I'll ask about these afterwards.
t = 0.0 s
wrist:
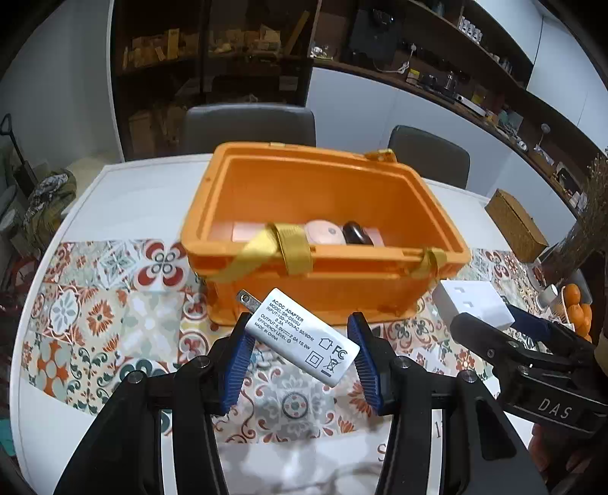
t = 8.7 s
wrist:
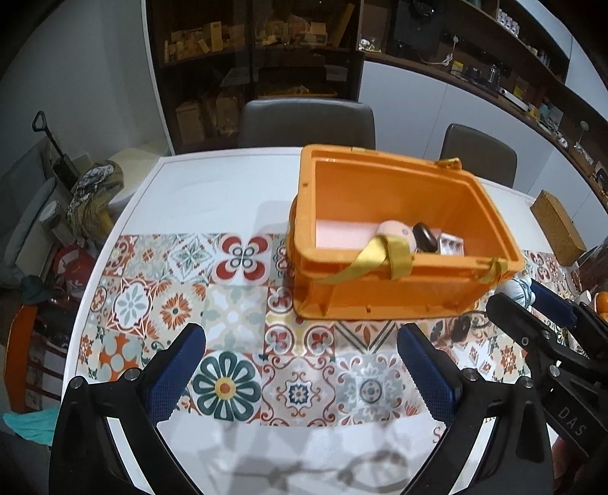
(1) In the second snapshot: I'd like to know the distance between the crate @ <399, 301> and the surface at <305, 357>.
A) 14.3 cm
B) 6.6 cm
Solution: A
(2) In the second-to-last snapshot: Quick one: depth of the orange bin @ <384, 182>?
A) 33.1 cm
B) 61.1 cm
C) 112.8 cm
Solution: A
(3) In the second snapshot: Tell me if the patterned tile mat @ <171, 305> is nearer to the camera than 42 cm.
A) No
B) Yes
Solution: B
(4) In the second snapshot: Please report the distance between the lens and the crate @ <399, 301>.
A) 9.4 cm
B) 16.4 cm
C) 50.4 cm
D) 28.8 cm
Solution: D
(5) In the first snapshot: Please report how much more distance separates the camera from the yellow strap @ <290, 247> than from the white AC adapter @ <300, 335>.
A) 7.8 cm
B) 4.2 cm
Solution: A
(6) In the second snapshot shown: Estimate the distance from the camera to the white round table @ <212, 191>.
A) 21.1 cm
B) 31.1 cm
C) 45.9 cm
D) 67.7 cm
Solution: C
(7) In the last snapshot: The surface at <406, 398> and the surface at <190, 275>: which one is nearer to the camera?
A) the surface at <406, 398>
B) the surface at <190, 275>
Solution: A
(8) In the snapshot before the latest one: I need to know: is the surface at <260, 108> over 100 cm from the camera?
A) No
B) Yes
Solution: A
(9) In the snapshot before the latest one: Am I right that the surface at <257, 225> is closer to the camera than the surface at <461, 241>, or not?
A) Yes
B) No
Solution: B
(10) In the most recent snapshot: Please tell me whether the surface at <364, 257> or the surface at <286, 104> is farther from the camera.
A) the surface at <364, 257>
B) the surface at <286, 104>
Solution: B
